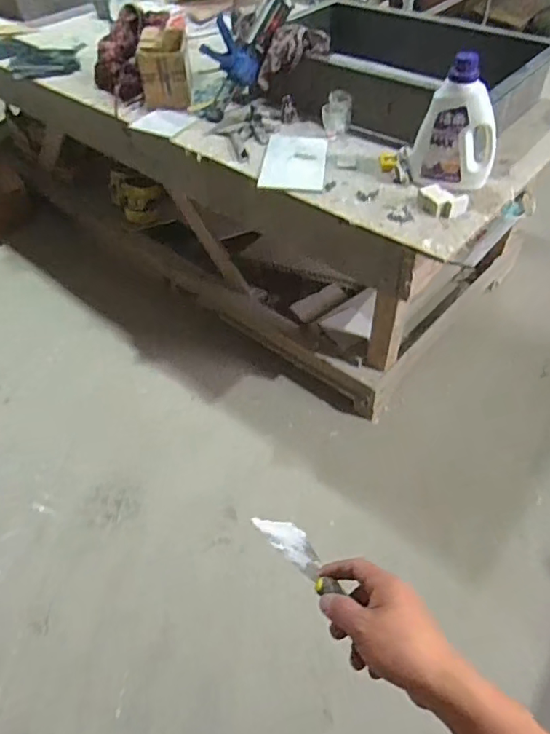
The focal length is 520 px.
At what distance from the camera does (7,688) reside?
128.7 cm

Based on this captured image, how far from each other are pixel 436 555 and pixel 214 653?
696 millimetres

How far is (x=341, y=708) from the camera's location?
1.268 m

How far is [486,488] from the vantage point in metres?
1.642

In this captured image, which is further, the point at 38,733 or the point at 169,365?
the point at 169,365

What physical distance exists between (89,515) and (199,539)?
351 mm

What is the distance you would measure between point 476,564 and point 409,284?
33.22 inches

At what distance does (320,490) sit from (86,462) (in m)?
0.764

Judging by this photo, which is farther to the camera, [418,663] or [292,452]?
[292,452]

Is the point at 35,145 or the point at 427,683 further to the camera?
the point at 35,145

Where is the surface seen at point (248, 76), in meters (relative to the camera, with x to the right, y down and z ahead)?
(-0.076, -0.826, 1.493)

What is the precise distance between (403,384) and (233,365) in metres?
0.657

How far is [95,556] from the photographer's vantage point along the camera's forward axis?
1.517 metres

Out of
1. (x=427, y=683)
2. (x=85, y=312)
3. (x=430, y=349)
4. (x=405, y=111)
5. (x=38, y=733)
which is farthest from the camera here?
(x=85, y=312)

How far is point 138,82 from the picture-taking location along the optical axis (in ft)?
5.514

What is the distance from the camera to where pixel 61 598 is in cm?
143.5

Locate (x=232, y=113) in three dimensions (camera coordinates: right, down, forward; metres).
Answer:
(-0.127, -0.759, 1.569)

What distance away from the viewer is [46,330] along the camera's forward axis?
2078 millimetres

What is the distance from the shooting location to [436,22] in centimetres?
175.2

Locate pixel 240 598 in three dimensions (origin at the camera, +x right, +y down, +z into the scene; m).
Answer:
(-0.093, 0.624, 1.412)

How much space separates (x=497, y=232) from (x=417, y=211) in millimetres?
938

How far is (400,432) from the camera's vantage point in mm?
1806

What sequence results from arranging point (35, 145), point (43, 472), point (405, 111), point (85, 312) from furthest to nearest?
point (35, 145)
point (85, 312)
point (43, 472)
point (405, 111)
